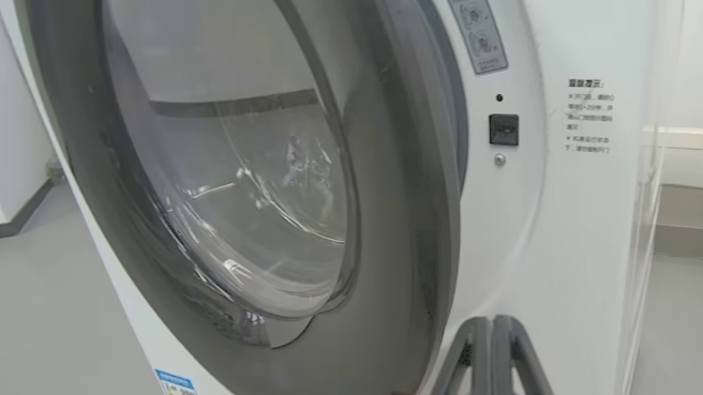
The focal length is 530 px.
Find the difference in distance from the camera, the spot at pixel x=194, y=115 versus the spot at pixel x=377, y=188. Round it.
That's about 26 centimetres.
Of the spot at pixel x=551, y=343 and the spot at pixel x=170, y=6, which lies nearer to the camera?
the spot at pixel x=551, y=343
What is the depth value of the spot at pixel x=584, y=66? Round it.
Roughly 30 centimetres.
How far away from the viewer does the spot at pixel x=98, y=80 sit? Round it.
The spot at pixel x=98, y=80 sits about 54 centimetres away.
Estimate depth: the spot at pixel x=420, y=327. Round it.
The depth is 30 centimetres.
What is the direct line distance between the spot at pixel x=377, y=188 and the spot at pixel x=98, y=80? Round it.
Somewhere around 37 centimetres.
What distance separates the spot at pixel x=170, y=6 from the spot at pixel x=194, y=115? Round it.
Roughly 10 centimetres in a straight line.
